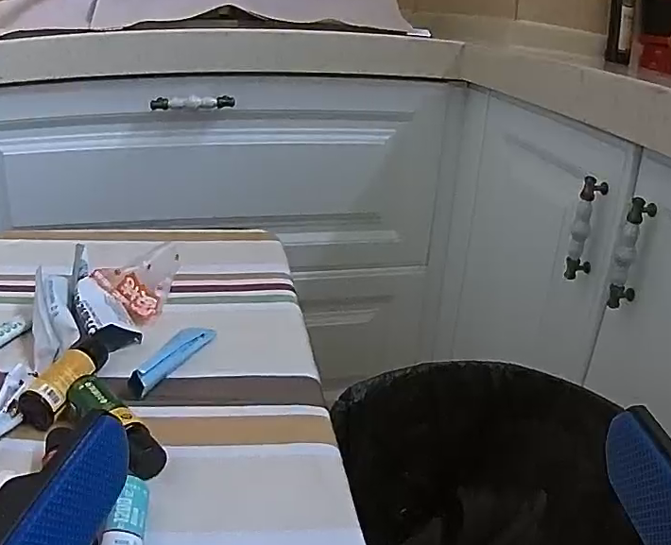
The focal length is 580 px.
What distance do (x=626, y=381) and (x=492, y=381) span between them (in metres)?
0.195

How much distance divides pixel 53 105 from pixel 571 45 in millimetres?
864

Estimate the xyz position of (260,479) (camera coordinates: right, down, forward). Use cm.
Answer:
(-3.7, 10.0, 26.8)

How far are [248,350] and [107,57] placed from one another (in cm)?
55.1

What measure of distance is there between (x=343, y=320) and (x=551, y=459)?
577 mm

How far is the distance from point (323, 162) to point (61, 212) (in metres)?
0.409

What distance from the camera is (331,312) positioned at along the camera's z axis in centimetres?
99.7

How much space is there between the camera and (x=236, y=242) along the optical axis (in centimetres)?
53.5

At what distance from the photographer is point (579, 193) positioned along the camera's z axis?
0.626m

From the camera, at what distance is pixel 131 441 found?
10.20 inches

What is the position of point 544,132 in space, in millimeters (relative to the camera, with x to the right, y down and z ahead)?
(261, -175, 683)

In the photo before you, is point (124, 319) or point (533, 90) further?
point (533, 90)

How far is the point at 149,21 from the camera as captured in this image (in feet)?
2.470

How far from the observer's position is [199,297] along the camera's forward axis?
43.6 centimetres

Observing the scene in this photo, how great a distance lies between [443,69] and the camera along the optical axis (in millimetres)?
834

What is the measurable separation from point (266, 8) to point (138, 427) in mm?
720

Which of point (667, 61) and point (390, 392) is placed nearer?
point (390, 392)

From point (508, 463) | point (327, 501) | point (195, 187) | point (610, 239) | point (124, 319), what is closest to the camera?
point (327, 501)

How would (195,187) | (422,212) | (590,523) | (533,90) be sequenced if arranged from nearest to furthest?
(590,523), (533,90), (195,187), (422,212)

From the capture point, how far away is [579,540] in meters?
0.423

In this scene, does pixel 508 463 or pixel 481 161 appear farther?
pixel 481 161

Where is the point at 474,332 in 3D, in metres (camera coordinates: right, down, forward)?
(0.219, 0.096, 0.902)

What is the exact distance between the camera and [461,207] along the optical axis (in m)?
0.923
